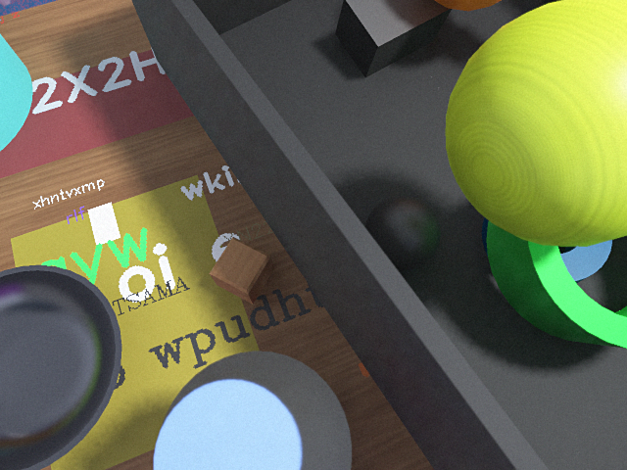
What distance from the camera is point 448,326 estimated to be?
262 millimetres

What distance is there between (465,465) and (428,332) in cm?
6.7

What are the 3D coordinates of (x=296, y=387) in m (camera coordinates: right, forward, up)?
(-0.005, 0.136, -0.042)

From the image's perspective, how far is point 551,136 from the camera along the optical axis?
14.1 cm

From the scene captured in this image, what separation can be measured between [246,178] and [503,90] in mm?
153

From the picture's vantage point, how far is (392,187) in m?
0.294

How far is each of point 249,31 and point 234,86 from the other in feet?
0.606

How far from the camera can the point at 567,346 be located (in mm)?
258

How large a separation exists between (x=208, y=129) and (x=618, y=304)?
0.252 meters

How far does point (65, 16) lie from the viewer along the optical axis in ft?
1.153

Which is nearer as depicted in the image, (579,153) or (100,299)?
(579,153)

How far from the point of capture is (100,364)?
251 millimetres

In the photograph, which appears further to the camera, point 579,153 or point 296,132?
point 296,132

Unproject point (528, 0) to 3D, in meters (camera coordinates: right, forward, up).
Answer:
(0.153, 0.351, 0.167)

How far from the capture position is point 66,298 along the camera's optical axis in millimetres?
262

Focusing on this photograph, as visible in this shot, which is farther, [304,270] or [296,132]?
[296,132]

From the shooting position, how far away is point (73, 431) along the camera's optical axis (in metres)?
0.233

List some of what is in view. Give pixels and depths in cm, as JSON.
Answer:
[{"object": "cube", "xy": [242, 270], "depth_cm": 25.3}]
